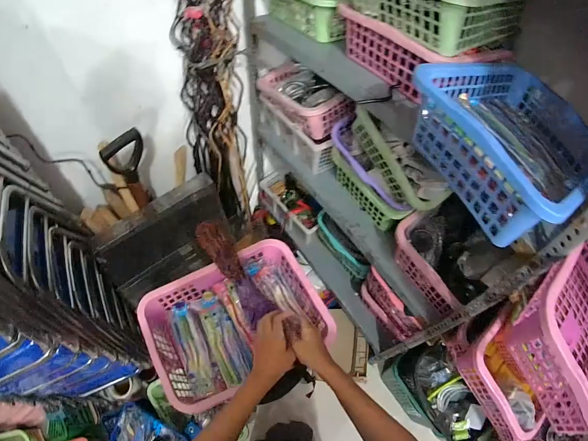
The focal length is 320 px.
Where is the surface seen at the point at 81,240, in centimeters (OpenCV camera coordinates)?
(-61.5, 5.2, 76.7)

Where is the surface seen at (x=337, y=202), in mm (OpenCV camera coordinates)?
(142, -60, 1035)

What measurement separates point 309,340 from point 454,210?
56.8 centimetres

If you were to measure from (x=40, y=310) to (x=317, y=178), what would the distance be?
89.9 cm

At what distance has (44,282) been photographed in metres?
0.474

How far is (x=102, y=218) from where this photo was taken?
881 millimetres

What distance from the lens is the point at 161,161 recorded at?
109.7 cm

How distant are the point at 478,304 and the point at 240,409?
526mm

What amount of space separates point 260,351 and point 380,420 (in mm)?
249

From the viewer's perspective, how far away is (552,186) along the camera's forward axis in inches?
14.68

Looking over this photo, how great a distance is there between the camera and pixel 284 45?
0.796 meters

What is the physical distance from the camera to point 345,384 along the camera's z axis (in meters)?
0.478

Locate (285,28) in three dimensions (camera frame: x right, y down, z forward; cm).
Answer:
(-1.4, -53.4, 76.3)

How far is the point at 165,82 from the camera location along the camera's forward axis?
2.858 ft

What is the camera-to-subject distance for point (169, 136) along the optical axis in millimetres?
1021

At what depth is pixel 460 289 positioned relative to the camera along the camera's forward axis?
707mm
